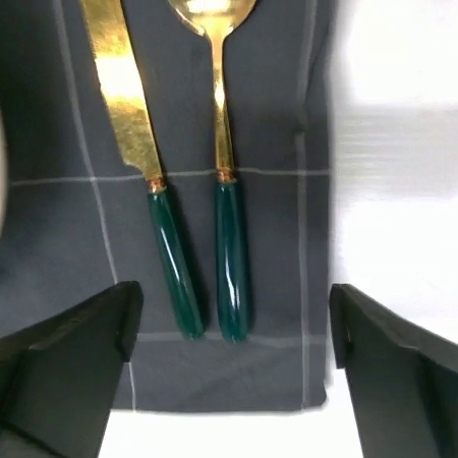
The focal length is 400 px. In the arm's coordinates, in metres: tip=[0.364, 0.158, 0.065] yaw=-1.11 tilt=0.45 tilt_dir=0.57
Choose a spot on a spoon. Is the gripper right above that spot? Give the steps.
Spoon: at (214, 19)
Where the gripper would land: (240, 252)
Error right in the image ≈ -0.010 m
Error up in the image ≈ 0.093 m
Image right, in the arm's axes = (cos(yaw), sin(yaw)) = (cos(-1.11), sin(-1.11)) = (0.445, -0.896)
Image up, in the arm's axes = (-sin(yaw), cos(yaw)) = (0.896, 0.445)
Move = error right * image right + error up * image up = -0.010 * (0.445, -0.896) + 0.093 * (0.896, 0.445) = (0.079, 0.050) m
New position = tip + move = (0.364, 0.158) + (0.079, 0.050) = (0.443, 0.208) m
Length of the move = sqrt(0.079^2 + 0.050^2) = 0.093 m
Lined up (within 0.02 m)? 0.093 >= 0.02, so no
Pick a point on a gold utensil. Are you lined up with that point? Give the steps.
Gold utensil: at (119, 75)
Where the gripper would land: (240, 252)
Error right in the image ≈ -0.048 m
Error up in the image ≈ 0.074 m
Image right, in the arm's axes = (cos(yaw), sin(yaw)) = (cos(-1.11), sin(-1.11)) = (0.445, -0.896)
Image up, in the arm's axes = (-sin(yaw), cos(yaw)) = (0.896, 0.445)
Move = error right * image right + error up * image up = -0.048 * (0.445, -0.896) + 0.074 * (0.896, 0.445) = (0.045, 0.076) m
New position = tip + move = (0.364, 0.158) + (0.045, 0.076) = (0.409, 0.234) m
Length of the move = sqrt(0.045^2 + 0.076^2) = 0.088 m
Lined up (within 0.02 m)? 0.088 >= 0.02, so no
